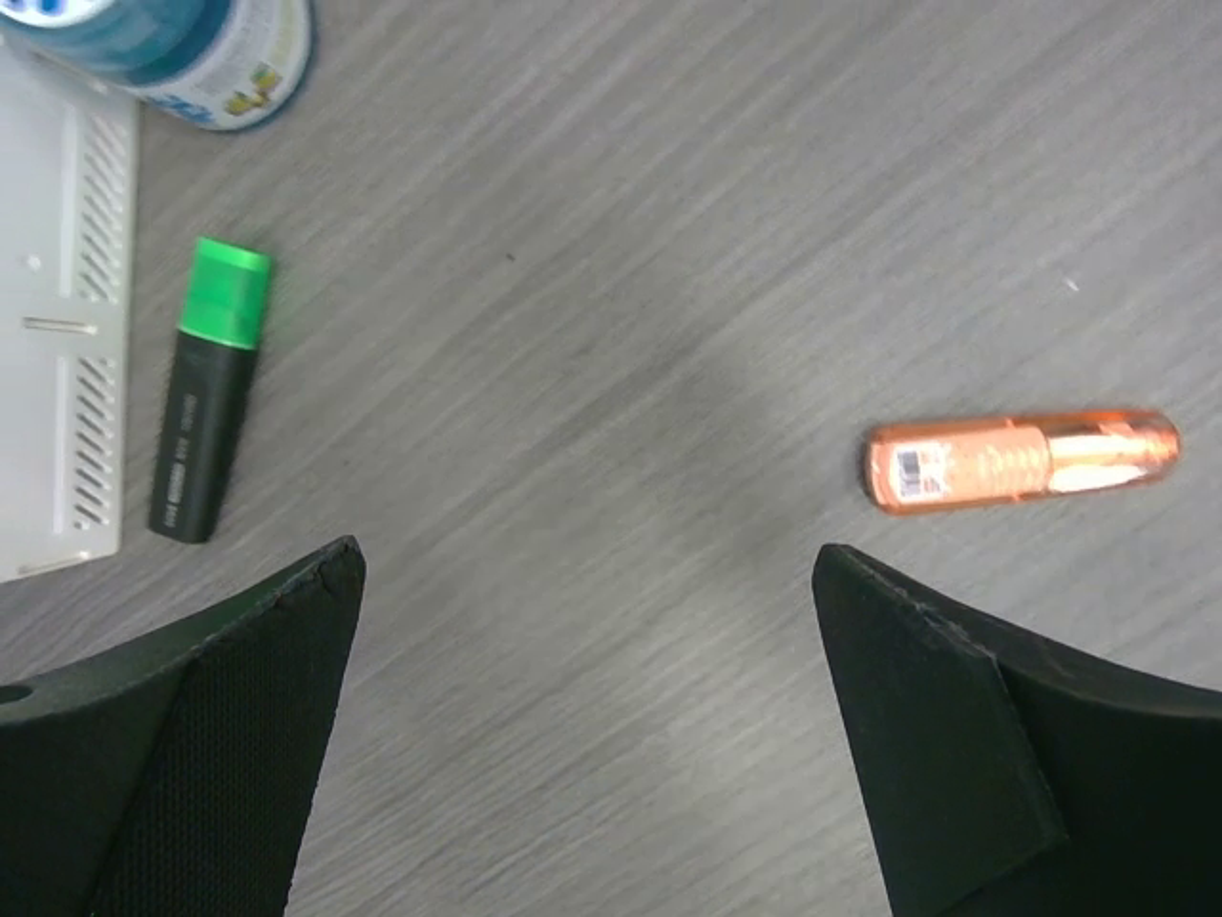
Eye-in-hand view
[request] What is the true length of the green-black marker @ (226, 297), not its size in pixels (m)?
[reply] Roughly 0.10 meters
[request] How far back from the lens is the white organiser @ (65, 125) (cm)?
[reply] Roughly 24 centimeters
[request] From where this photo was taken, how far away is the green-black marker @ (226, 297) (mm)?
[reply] Roughly 247 millimeters
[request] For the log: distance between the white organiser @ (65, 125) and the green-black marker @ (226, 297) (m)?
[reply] Roughly 0.07 meters
